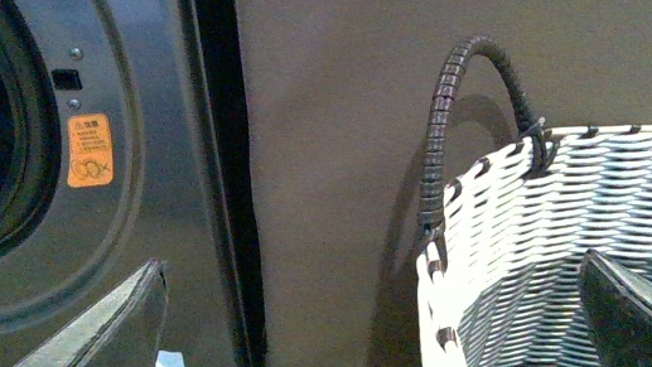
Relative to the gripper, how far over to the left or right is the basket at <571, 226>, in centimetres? right 18.9 cm
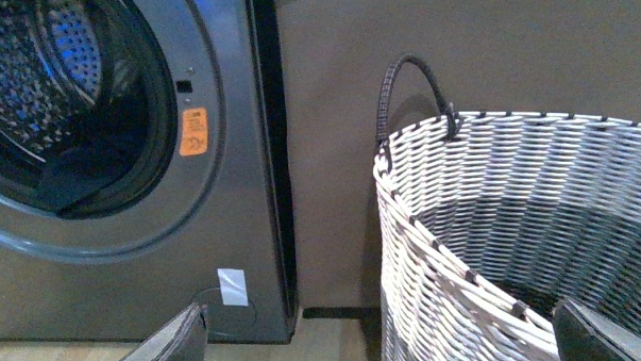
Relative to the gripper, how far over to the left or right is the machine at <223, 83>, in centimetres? left 13.3 cm
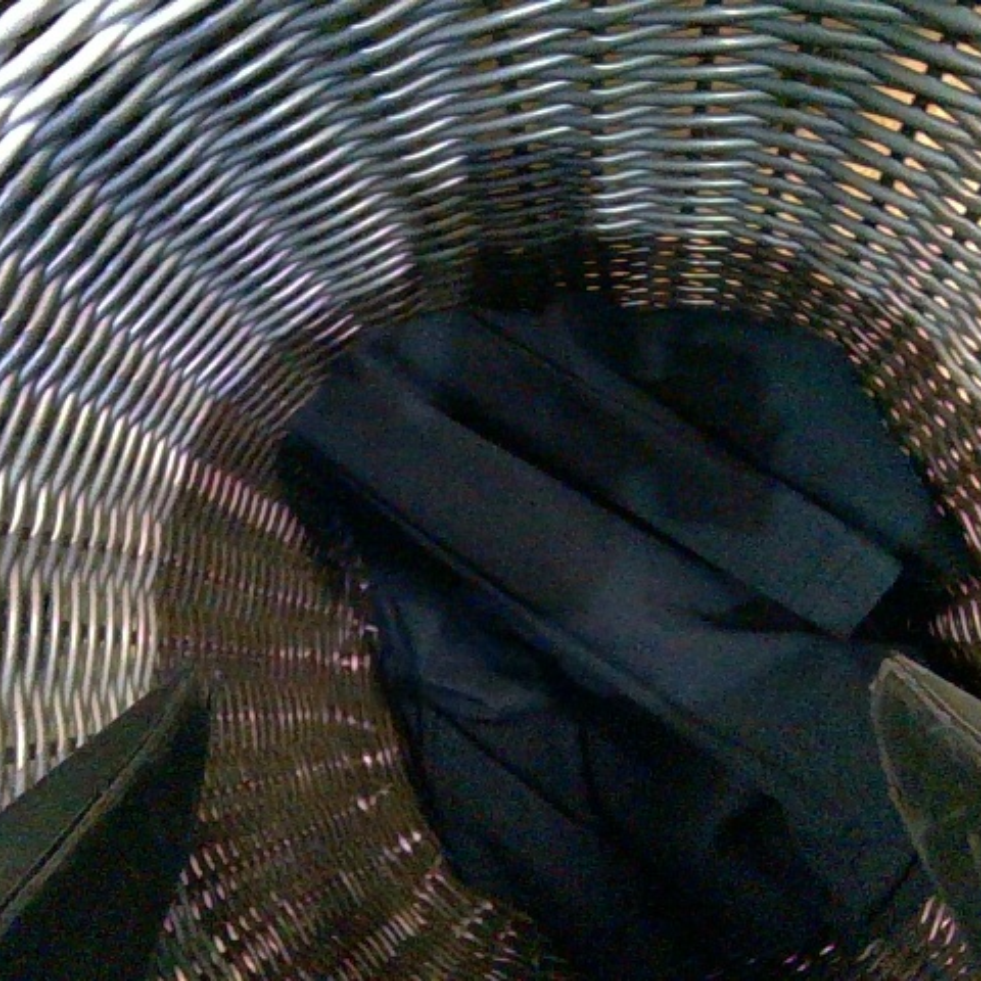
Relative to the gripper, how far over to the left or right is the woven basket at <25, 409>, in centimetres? left 14.6 cm
